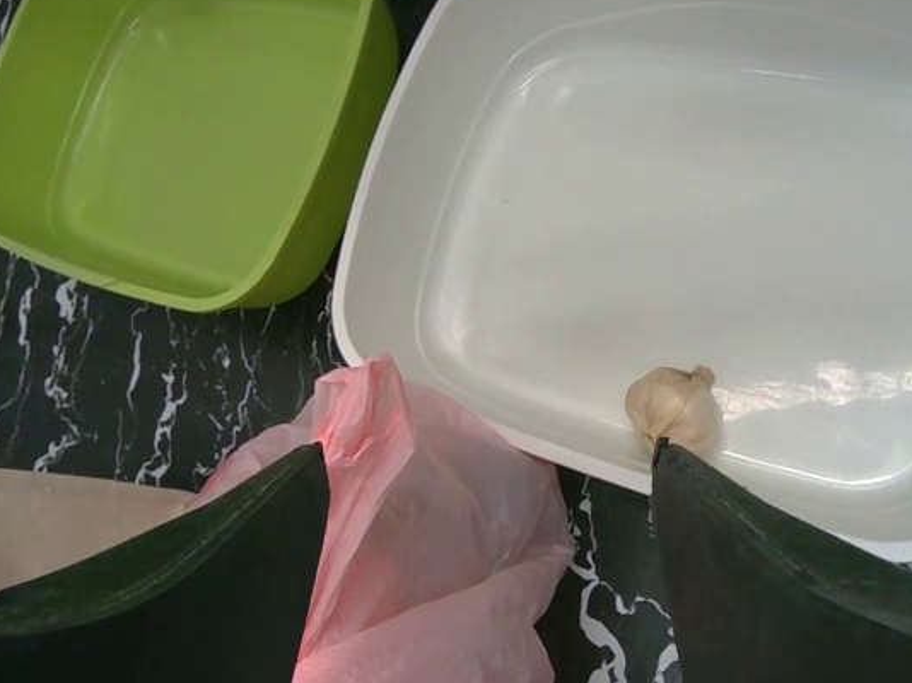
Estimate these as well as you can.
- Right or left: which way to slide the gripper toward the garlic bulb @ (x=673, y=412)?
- Right.
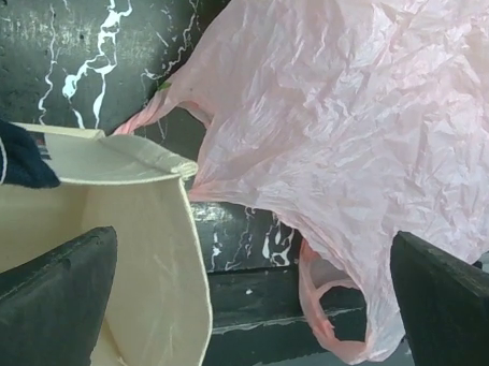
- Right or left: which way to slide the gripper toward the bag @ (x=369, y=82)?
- Right.
